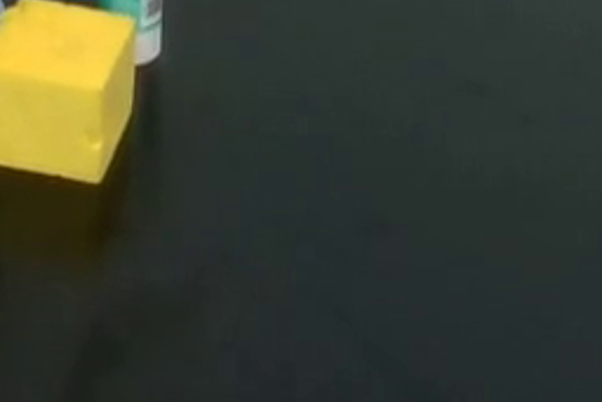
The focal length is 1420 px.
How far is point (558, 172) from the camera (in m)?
0.412
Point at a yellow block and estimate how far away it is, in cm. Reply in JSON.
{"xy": [57, 62], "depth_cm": 35.9}
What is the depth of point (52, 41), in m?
0.365
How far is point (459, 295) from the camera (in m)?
0.369
